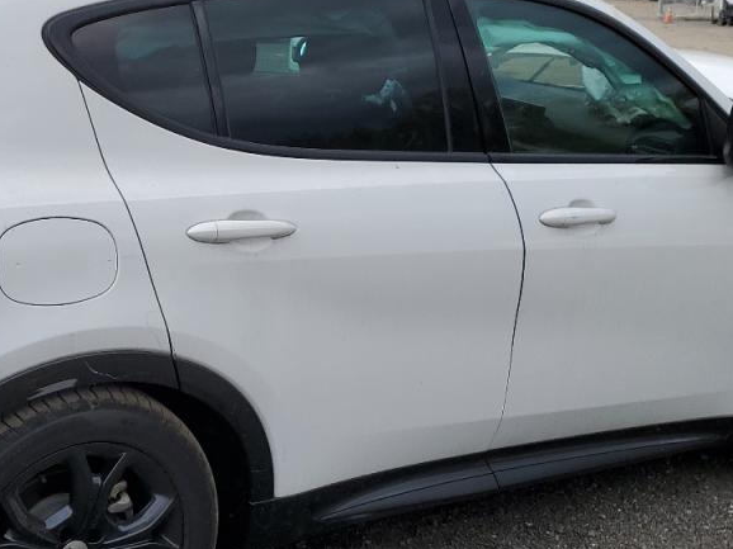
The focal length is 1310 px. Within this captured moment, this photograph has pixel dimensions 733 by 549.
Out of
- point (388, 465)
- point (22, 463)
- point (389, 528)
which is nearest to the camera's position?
point (22, 463)

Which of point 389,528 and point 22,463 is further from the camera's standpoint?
point 389,528

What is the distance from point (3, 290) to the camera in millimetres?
2641

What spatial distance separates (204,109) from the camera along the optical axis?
3064 mm

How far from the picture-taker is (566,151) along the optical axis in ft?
12.3

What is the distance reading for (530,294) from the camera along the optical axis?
11.8 ft

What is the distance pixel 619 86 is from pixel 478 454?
1.15 m

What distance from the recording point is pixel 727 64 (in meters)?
6.22

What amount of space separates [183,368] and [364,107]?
87cm

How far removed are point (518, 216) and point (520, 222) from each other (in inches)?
0.7

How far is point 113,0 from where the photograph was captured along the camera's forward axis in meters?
2.99

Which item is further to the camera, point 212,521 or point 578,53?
point 578,53

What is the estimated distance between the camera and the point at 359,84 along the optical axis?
3378mm

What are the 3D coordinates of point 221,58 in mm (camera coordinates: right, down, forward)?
(-348, -514, 3133)

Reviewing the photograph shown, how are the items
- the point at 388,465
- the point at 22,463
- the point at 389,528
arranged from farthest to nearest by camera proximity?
1. the point at 389,528
2. the point at 388,465
3. the point at 22,463

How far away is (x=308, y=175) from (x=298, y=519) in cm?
88

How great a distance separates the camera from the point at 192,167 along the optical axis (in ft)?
9.77

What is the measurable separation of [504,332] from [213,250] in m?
0.96

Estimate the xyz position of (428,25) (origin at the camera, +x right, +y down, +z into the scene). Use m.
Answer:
(0.16, -0.66, 3.55)

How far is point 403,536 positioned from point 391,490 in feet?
2.03

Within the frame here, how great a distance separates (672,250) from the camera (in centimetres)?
390

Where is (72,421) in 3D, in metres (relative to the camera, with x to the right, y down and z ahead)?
(-0.63, 0.32, 2.77)

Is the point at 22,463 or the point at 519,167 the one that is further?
the point at 519,167
